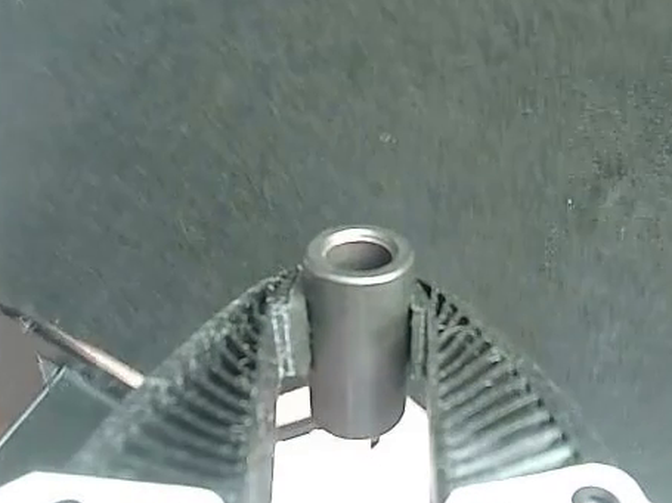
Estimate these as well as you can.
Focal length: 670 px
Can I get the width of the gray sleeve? 2 cm
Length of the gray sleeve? 4 cm
